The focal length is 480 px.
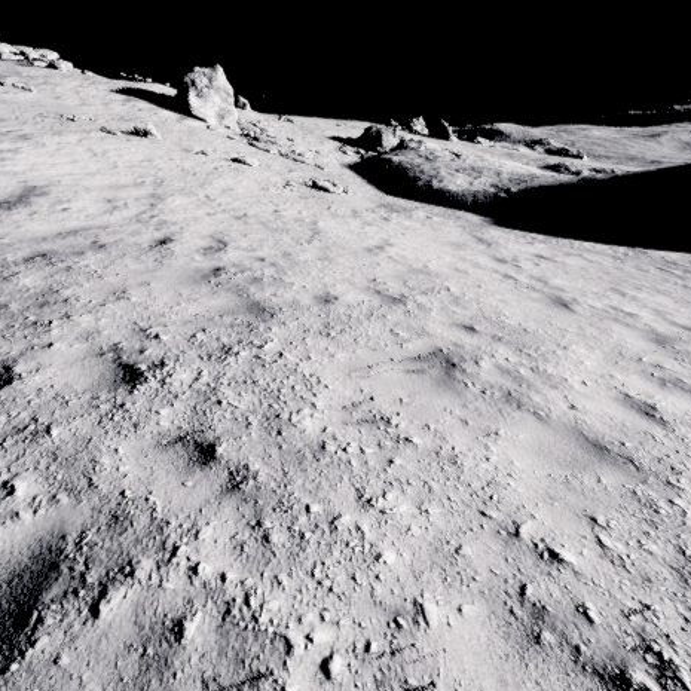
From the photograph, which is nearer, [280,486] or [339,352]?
[280,486]

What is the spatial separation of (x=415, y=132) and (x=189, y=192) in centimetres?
6463

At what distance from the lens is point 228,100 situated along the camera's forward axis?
29.8m

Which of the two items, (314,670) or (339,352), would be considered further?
(339,352)

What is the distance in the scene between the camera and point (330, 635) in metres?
2.15

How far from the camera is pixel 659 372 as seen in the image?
5545mm

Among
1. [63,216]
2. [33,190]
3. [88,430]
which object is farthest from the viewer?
[33,190]

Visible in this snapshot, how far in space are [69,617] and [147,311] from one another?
401 cm

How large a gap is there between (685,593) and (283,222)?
11.8m

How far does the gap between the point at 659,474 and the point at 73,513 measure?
160 inches

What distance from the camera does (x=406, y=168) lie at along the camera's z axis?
89.6 ft

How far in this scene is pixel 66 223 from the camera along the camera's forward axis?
10.0 meters

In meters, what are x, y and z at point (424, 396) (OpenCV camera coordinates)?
(0.74, 0.48, 4.40)

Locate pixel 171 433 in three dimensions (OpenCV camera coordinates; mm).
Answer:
(-1260, 642, 3466)

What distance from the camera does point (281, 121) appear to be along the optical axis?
38071mm

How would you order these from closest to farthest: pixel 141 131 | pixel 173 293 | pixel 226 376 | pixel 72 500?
pixel 72 500, pixel 226 376, pixel 173 293, pixel 141 131

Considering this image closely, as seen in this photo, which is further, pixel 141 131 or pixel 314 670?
pixel 141 131

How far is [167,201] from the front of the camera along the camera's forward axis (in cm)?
1305

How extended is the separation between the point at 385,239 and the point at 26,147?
12.4m

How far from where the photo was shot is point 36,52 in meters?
32.7

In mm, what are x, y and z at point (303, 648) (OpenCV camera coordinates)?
(-185, 1366, 2092)

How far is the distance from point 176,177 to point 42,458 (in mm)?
15346

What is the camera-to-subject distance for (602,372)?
17.6 ft
